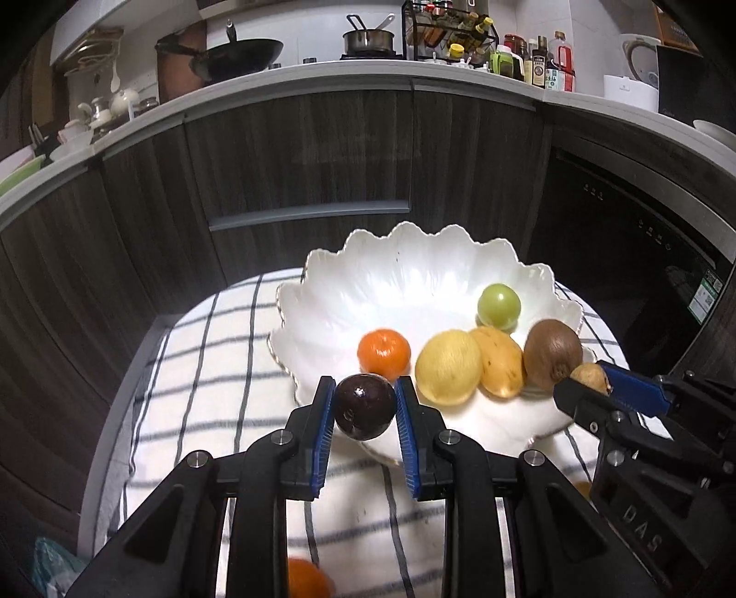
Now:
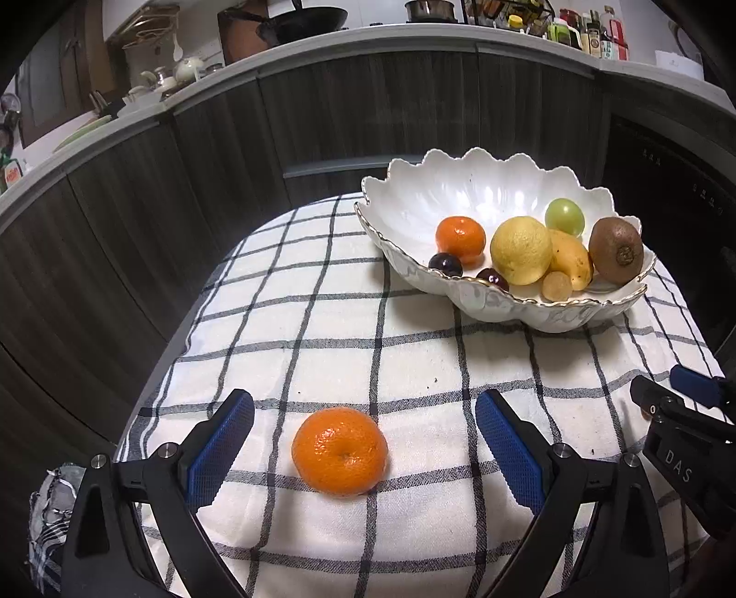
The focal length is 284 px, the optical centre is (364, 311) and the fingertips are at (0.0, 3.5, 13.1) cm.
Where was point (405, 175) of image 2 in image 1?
[326, 268]
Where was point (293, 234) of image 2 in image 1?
[214, 333]
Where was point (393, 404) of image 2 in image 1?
[328, 537]
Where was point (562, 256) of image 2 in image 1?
[494, 368]
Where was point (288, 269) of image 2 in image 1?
[212, 383]
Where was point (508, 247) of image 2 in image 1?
[433, 379]
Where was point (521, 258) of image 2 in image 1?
[446, 390]
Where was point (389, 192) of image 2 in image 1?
[308, 294]
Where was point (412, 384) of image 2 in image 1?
[343, 516]
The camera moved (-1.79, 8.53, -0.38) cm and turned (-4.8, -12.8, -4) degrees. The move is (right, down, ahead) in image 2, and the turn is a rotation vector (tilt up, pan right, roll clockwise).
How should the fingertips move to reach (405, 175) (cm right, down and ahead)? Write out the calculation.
In image 1: (326, 268)
Lens distortion: too large to triangulate
Depth: about 29.4 cm
Right of the camera: about 4.6 cm
Down from the camera: about -15.5 cm
From the fingertips = (right, down, depth) - fingertips = (4.6, -15.5, 29.4) - (0.0, 3.5, 13.1) = (4.6, -19.0, 16.3) cm
Between the fingers? no
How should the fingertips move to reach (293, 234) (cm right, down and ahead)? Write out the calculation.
In image 1: (214, 333)
Lens distortion: too large to triangulate
Depth: about 33.9 cm
Right of the camera: about -8.9 cm
Down from the camera: about -9.7 cm
From the fingertips = (right, down, depth) - fingertips = (-8.9, -9.7, 33.9) - (0.0, 3.5, 13.1) = (-8.9, -13.2, 20.8) cm
Between the fingers? no
